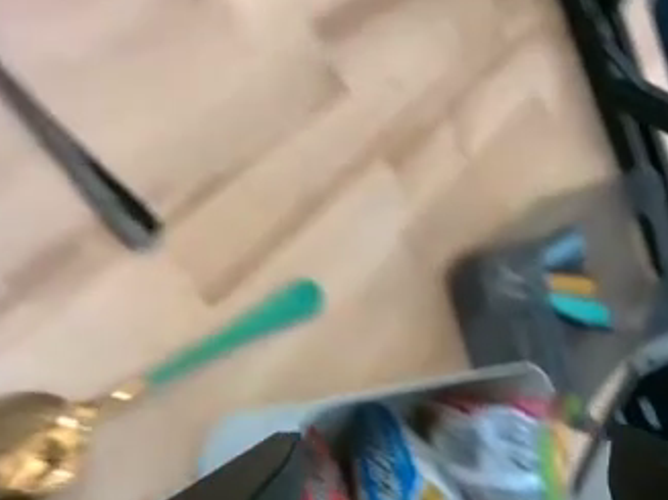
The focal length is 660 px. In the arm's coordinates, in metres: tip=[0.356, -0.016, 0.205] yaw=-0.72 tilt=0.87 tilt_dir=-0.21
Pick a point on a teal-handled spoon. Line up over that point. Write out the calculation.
Teal-handled spoon: pixel (15, 464)
Spot straight below the gripper: (43, 405)
Error right in the picture ≈ -0.014 m
Error up in the picture ≈ -0.019 m
Picture right, in the arm's axes = (cos(yaw), sin(yaw)) = (cos(-0.72), sin(-0.72)) = (0.752, -0.659)
Picture up, in the arm's axes = (-sin(yaw), cos(yaw)) = (0.659, 0.752)
Move = error right × picture right + error up × picture up = -0.014 × (0.752, -0.659) + (-0.019) × (0.659, 0.752) = (-0.023, -0.005) m
Goal = tip + move = (0.356, -0.016) + (-0.023, -0.005) = (0.333, -0.021) m
Length of the move = √((-0.023)² + (-0.005)²) = 0.024 m
Lined up already (within 0.02 m)? 0.024 ≥ 0.02, so no
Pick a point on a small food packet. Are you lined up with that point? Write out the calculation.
Small food packet: pixel (497, 439)
Spot straight below the gripper: (43, 405)
Error right in the picture ≈ 0.197 m
Error up in the picture ≈ -0.024 m
Picture right, in the arm's axes = (cos(yaw), sin(yaw)) = (cos(-0.72), sin(-0.72)) = (0.752, -0.659)
Picture up, in the arm's axes = (-sin(yaw), cos(yaw)) = (0.659, 0.752)
Move = error right × picture right + error up × picture up = 0.197 × (0.752, -0.659) + (-0.024) × (0.659, 0.752) = (0.132, -0.148) m
Goal = tip + move = (0.356, -0.016) + (0.132, -0.148) = (0.488, -0.164) m
Length of the move = √(0.132² + (-0.148)²) = 0.198 m
Lined up (within 0.02 m)? 0.198 ≥ 0.02, so no
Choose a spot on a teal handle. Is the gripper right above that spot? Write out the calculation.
Teal handle: pixel (293, 305)
Spot straight below the gripper: (43, 405)
Error right in the picture ≈ 0.128 m
Error up in the picture ≈ 0.047 m
Picture right, in the arm's axes = (cos(yaw), sin(yaw)) = (cos(-0.72), sin(-0.72)) = (0.752, -0.659)
Picture up, in the arm's axes = (-sin(yaw), cos(yaw)) = (0.659, 0.752)
Move = error right × picture right + error up × picture up = 0.128 × (0.752, -0.659) + 0.047 × (0.659, 0.752) = (0.127, -0.049) m
Goal = tip + move = (0.356, -0.016) + (0.127, -0.049) = (0.483, -0.065) m
Length of the move = √(0.127² + (-0.049)²) = 0.136 m
Lined up (within 0.02 m)? 0.136 ≥ 0.02, so no
